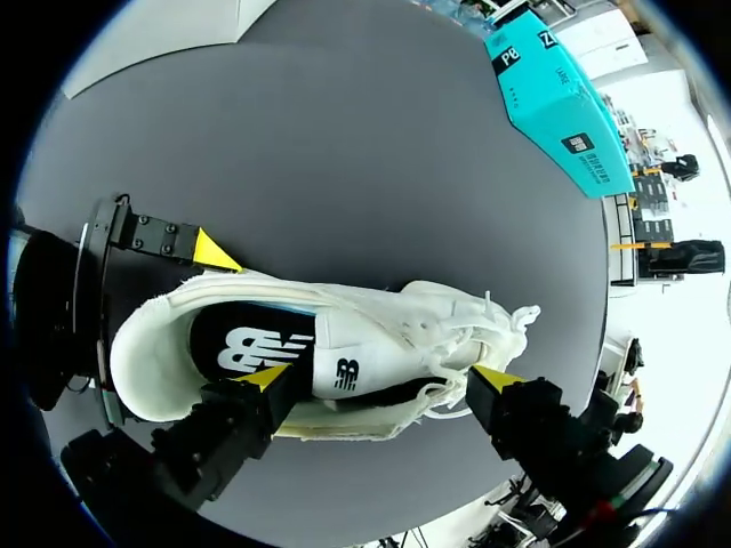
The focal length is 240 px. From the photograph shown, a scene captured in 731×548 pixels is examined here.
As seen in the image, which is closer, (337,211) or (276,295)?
(276,295)

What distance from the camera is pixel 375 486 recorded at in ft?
0.68

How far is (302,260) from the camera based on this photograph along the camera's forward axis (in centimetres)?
17.5

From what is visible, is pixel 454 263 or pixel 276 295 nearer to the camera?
pixel 276 295

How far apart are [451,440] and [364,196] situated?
29.7 centimetres

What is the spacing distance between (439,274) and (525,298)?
6.38 inches

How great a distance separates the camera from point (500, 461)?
0.31 meters

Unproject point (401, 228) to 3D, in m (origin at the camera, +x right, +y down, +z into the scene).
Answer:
(0.017, -0.046, 0.209)

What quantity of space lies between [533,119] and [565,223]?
0.691 feet

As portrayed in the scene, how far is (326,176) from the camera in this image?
181mm

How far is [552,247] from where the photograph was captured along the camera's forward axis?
32.7cm

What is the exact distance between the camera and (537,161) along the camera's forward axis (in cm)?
31.7

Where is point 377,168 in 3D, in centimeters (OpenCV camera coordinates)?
(-0.5, -10.1, 19.9)

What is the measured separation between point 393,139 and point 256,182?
13.3 centimetres

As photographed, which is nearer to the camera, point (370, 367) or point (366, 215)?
point (370, 367)

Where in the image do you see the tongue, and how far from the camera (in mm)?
(360, 347), 116 mm

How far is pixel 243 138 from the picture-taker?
5.89 inches

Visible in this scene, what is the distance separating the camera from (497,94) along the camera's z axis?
0.926 feet
